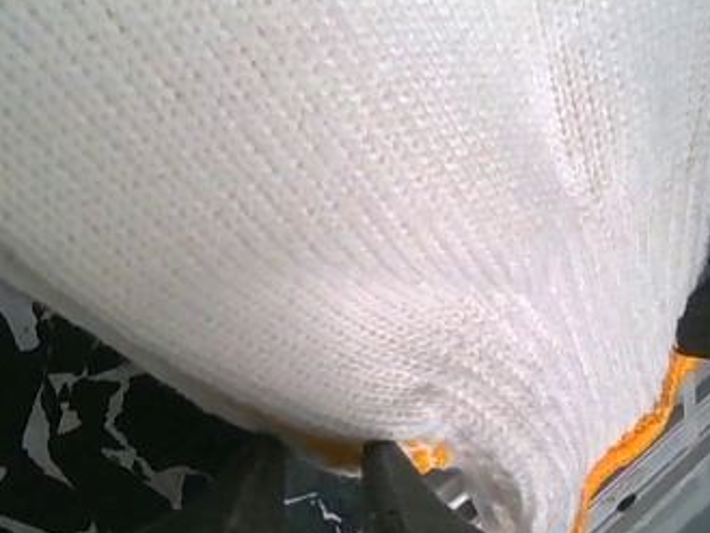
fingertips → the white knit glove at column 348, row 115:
0.06 metres
